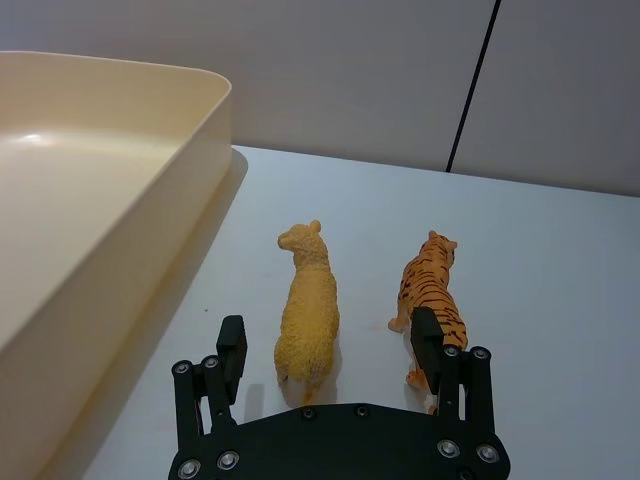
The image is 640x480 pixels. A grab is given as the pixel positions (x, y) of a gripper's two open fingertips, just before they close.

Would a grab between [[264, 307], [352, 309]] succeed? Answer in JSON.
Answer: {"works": true}

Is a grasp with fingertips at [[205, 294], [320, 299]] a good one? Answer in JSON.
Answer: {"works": false, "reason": "finger_hits_object"}

